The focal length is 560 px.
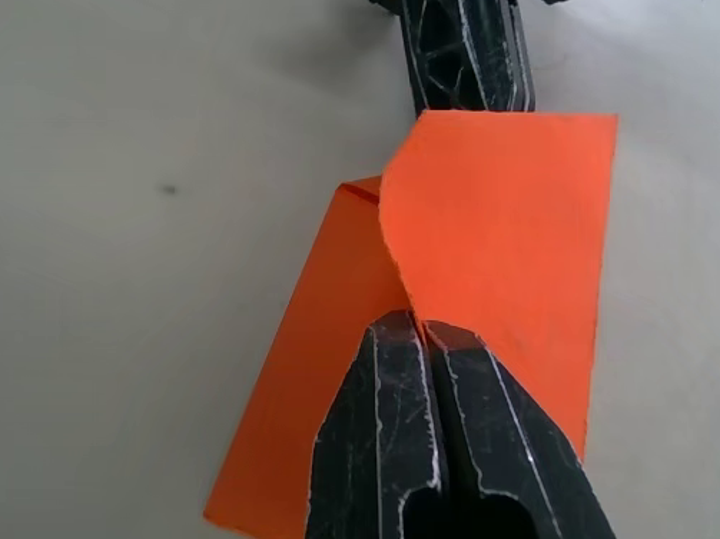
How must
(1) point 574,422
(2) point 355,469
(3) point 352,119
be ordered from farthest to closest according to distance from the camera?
(3) point 352,119 > (1) point 574,422 > (2) point 355,469

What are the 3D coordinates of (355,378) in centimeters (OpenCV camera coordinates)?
(-0.1, 1.4, 7.4)

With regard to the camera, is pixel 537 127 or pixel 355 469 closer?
pixel 355 469

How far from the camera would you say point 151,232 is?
0.132m

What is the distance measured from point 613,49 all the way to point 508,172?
0.137 m

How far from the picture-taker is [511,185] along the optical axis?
0.123 m

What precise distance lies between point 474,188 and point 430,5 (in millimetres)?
45

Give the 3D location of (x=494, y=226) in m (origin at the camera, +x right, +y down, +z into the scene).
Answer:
(0.029, -0.009, 0.121)

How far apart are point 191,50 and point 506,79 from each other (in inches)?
3.54

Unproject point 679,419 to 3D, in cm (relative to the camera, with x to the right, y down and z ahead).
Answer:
(8.6, 4.0, 14.6)

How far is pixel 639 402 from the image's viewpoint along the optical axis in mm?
145

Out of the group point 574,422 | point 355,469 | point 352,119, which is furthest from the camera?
point 352,119

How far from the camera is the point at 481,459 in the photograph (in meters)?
0.061

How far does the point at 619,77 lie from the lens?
0.697ft

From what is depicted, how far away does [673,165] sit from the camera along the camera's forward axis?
19.7 cm

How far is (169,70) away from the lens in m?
0.155

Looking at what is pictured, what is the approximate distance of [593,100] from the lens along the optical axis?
0.201m

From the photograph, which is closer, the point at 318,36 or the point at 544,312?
the point at 544,312

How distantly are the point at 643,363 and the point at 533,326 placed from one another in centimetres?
5.3

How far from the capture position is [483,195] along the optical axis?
0.398 feet

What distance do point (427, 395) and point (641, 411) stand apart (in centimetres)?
10.2

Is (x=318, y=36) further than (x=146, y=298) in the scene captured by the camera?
Yes
